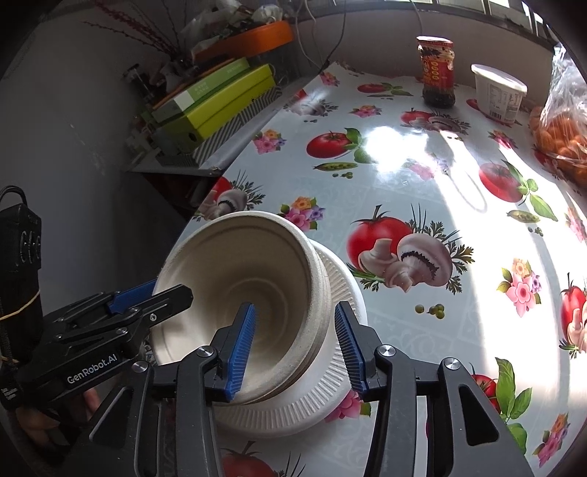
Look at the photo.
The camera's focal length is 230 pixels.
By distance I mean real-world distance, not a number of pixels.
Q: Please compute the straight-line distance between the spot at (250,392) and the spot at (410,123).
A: ~15.0 inches
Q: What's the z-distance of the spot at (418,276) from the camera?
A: ~6.6 inches
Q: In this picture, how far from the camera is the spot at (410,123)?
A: ~10.8 inches
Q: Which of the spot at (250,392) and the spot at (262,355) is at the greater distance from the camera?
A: the spot at (262,355)
